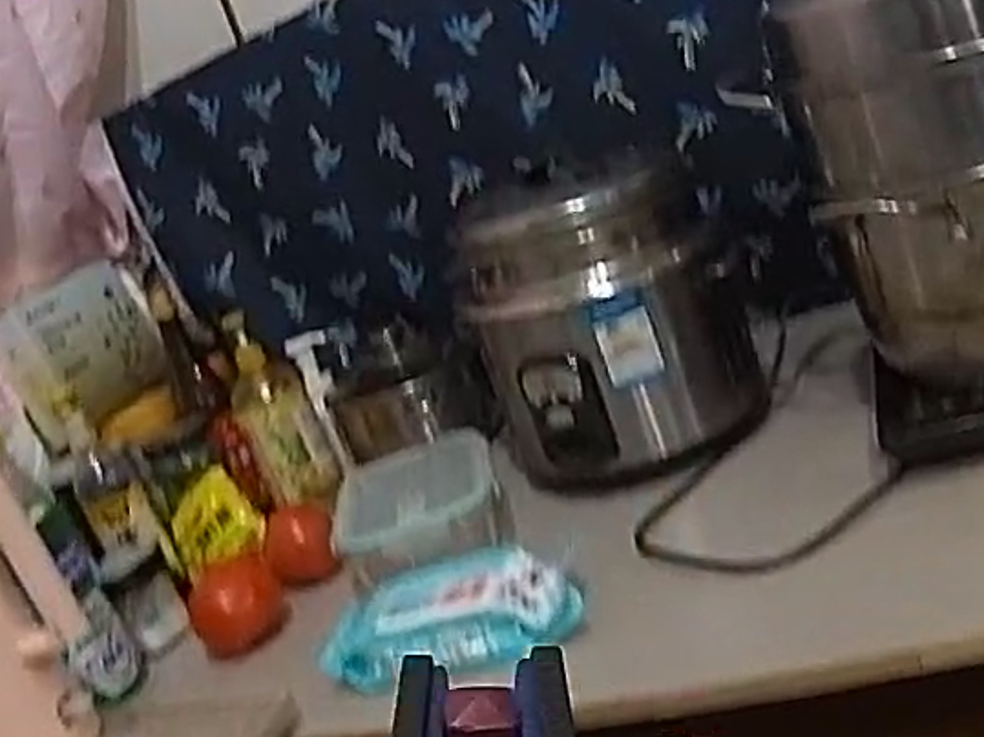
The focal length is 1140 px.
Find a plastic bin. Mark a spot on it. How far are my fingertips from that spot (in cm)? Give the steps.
Where the fingertips would meet: pixel (495, 725), depth ≈ 12.9 cm
Plastic bin: pixel (411, 508), depth ≈ 95.5 cm
Ahead = object depth − fingertip depth = 95.5 − 12.9 = 82.6 cm
Right of the fingertips ≈ -6.4 cm
Down from the fingertips ≈ 4.3 cm
Total distance = √(ahead² + right² + down²) = √(82.6² + (-6.4)² + 4.3²) = 83.0 cm
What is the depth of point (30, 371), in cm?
119.3
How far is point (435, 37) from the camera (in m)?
1.163
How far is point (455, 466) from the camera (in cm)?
101.5
